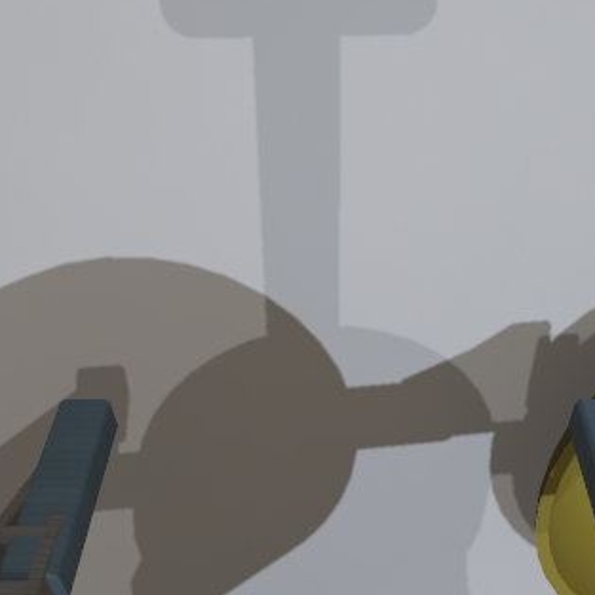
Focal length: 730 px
I need the actual distance from the spot at (438, 67) to the spot at (537, 310), not the on-screen one. (in inches) Approximately 2.3 in.
Is the spot at (109, 67) less than 10 in away from where the picture was taken? (Y/N) Y.
Estimate the camera's range to the spot at (217, 160). (in inches) Approximately 5.3 in.
Is the spot at (537, 310) nearer to the camera than the spot at (0, 153), or the other way round? The spot at (0, 153).
Depth estimate for the spot at (438, 67), please. (in inches) Approximately 5.1 in.
